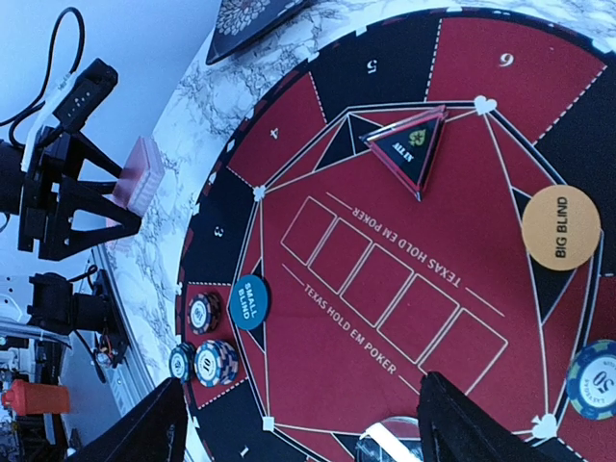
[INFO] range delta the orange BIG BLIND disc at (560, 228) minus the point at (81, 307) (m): -0.294
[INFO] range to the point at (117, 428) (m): 0.062
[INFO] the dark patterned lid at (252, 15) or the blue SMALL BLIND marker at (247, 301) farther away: dark patterned lid
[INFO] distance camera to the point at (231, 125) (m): 0.380
